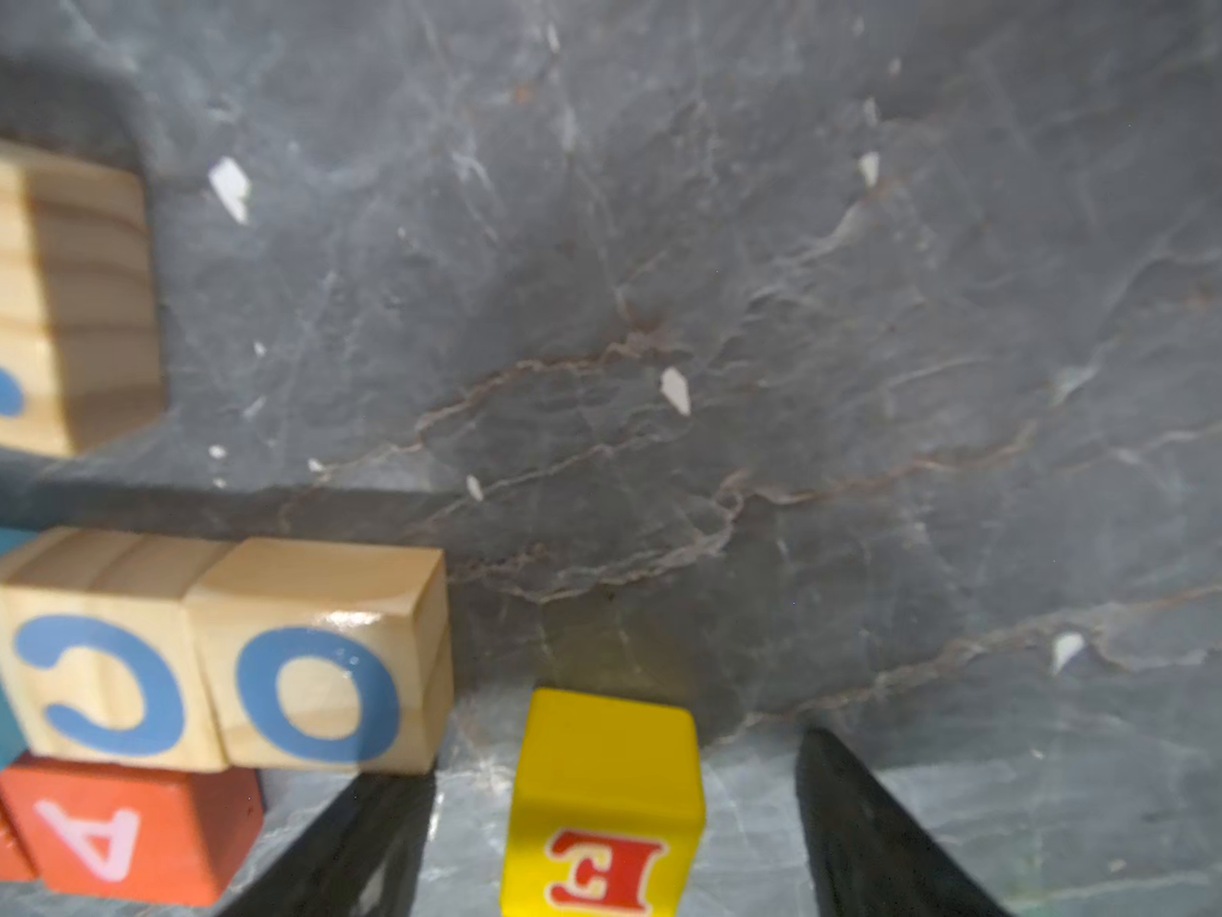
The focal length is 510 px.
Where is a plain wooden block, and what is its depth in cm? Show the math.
Position in the image: (77, 613)
Edges: (92, 760), (93, 530)
Apparent size = √((93 − 92)² + (760 − 530)²) = 230 px
Real size ≈ 3.3 cm
Distance = focal length × real size / apparent size = 510 × 3.3 / 230 = 7.3 cm
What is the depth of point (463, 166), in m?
0.060
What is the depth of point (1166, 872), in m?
0.108
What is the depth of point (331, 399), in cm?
7.0
